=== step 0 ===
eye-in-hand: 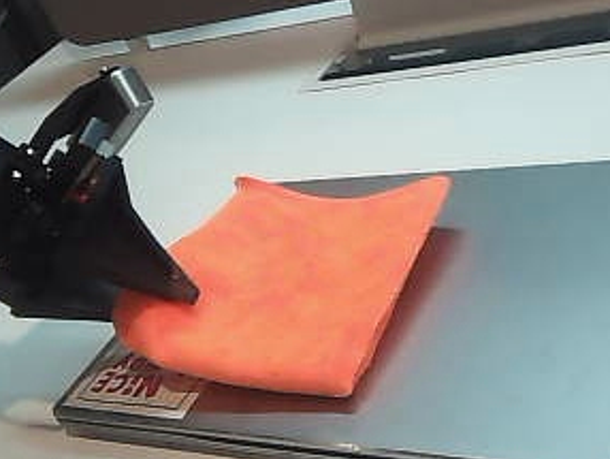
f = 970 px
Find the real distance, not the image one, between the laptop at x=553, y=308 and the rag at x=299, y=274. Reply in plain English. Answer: Around 14.4 cm, point to point.
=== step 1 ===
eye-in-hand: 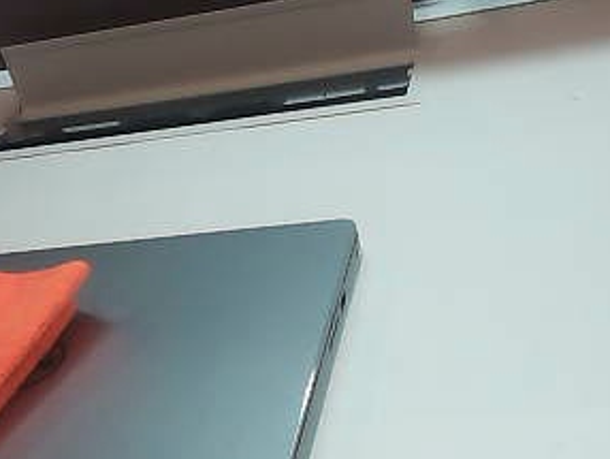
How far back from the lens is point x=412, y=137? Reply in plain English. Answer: It's roughly 67.0 cm from the lens.
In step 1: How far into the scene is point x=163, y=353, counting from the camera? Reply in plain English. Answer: Close to 49.6 cm.
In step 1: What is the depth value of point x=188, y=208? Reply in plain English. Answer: It's 66.7 cm away.
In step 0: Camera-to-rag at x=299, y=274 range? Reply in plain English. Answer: Its depth is about 53.9 cm.
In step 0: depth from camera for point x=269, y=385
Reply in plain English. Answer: Its depth is about 47.3 cm.
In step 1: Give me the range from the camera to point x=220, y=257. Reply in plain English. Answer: Depth: 56.1 cm.
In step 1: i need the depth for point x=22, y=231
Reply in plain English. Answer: About 69.8 cm.
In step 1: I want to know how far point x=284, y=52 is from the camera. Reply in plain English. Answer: Looks like 83.0 cm.
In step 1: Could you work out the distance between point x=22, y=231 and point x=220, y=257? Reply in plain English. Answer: Around 20.6 cm.
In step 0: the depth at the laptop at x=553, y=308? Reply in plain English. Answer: Approximately 46.4 cm.
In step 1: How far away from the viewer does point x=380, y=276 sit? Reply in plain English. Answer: 54.0 cm or so.
